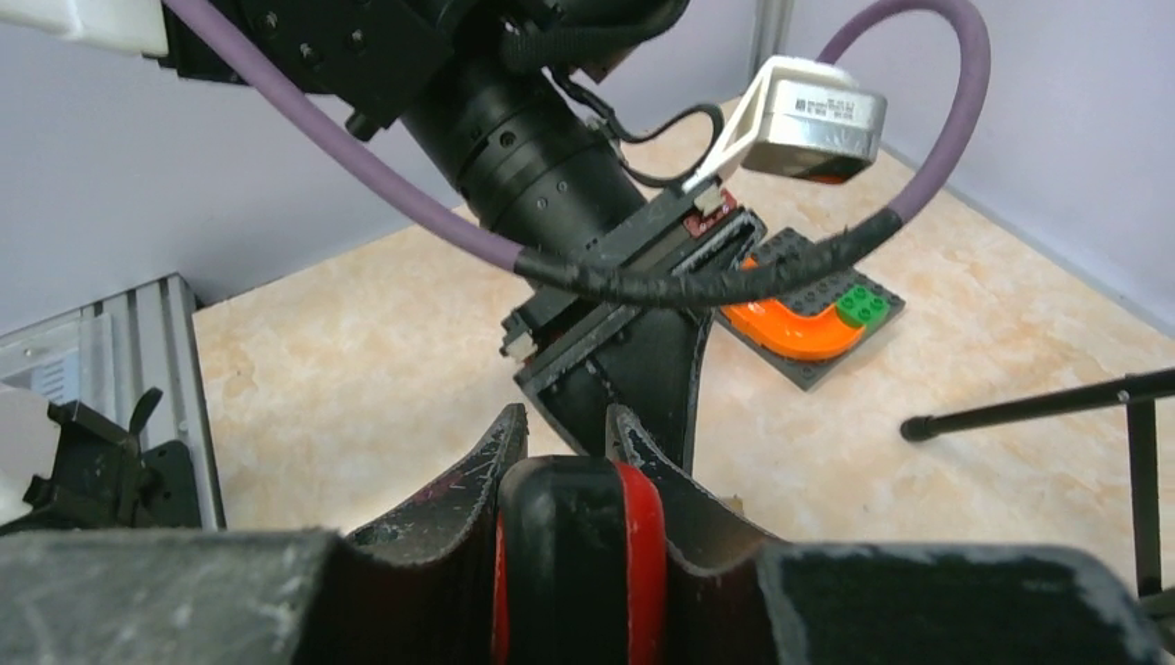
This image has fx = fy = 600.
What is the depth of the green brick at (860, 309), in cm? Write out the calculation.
Actual size ≈ 3.5 cm
Edge pixels: (841, 297), (880, 321)
Apparent size = √((880 - 841)² + (321 - 297)²) = 46 px
Distance from the camera = focal length × actual size / apparent size = 600 × 3.5 / 46 = 45.7 cm
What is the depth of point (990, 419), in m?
0.362
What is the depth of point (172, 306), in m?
0.572
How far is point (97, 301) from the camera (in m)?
0.580
